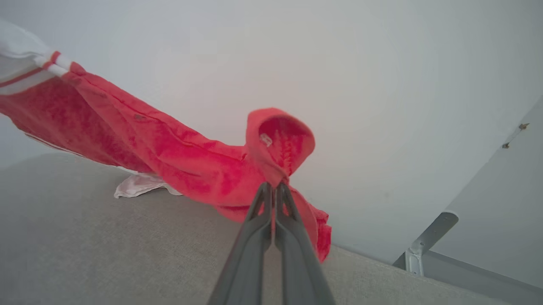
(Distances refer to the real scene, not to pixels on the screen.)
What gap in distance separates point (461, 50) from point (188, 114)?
0.488 m

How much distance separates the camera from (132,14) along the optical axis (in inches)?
14.66

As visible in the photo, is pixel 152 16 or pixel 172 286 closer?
pixel 172 286

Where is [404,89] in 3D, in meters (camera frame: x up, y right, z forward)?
(0.110, 0.189, 0.291)

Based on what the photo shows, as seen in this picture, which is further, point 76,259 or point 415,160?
point 415,160

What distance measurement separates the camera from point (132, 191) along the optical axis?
338 millimetres

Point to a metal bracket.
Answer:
[428, 239]

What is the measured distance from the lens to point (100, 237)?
0.885ft

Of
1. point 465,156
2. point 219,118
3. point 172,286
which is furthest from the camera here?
point 219,118

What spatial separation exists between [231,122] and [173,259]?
297mm

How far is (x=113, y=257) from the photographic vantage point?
0.808ft

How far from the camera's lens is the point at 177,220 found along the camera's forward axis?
0.952 feet

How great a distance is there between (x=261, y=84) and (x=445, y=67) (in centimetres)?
26.4

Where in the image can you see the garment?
[169,148]

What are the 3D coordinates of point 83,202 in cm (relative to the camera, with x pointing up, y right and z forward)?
(-5.7, -30.4, 32.9)

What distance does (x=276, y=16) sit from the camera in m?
0.294

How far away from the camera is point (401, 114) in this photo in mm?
314

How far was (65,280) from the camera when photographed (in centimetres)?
22.5

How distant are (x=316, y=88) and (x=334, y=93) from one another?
3.0 centimetres
